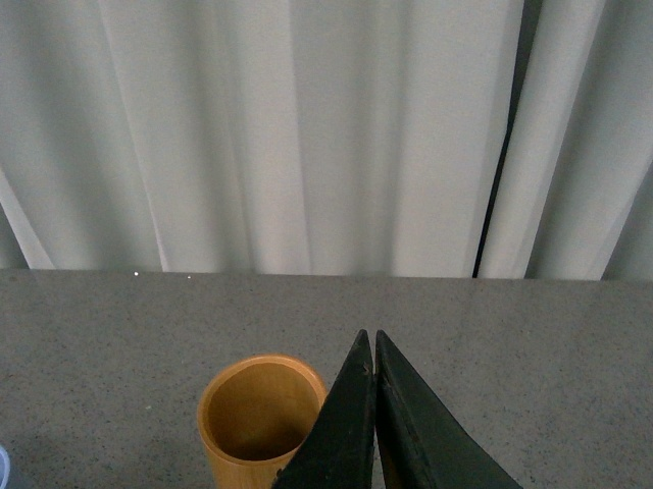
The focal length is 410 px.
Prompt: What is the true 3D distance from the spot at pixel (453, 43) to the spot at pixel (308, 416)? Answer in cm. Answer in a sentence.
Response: I'd say 38.7cm.

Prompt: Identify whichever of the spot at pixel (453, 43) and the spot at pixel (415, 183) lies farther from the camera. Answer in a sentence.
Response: The spot at pixel (415, 183) is further away.

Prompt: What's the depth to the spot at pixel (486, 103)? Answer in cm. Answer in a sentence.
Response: It's about 44.8cm away.

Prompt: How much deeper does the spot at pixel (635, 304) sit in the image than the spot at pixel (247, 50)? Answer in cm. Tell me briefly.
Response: Roughly 9.5cm.

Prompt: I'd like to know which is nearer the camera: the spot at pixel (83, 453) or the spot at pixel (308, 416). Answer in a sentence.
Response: The spot at pixel (308, 416) is closer.

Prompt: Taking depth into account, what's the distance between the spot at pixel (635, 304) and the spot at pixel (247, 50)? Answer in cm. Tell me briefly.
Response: 58.2cm or so.

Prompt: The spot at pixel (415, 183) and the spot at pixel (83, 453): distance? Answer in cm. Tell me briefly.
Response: Roughly 45.3cm in a straight line.

